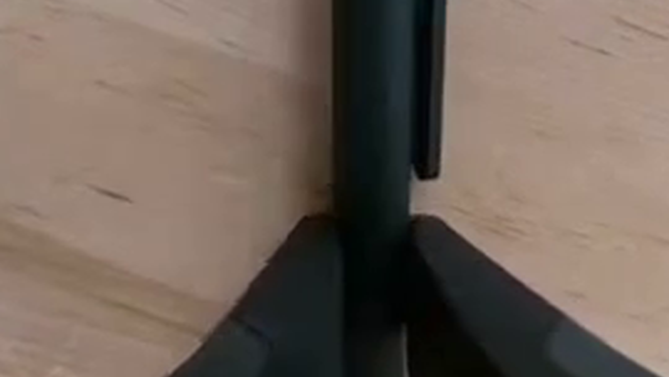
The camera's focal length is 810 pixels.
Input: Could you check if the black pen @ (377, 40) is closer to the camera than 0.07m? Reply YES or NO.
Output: NO
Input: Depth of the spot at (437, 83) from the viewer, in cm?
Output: 10.2
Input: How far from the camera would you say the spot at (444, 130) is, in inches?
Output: 4.2
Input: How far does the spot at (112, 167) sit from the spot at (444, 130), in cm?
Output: 4.5
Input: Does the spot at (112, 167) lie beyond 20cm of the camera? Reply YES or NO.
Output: NO
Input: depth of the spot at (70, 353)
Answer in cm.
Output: 11.8
